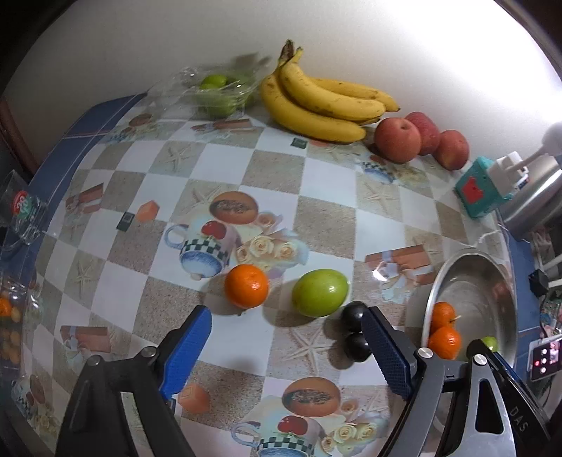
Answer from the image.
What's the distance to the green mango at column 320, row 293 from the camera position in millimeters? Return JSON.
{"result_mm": 162}

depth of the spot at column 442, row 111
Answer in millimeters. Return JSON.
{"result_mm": 278}

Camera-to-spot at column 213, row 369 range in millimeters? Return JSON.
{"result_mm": 159}

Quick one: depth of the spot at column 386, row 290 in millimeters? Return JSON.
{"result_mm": 203}

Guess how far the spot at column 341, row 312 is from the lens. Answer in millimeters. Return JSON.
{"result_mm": 191}

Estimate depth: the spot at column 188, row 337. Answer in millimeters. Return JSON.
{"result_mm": 77}

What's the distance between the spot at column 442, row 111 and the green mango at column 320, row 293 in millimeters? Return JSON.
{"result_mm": 436}

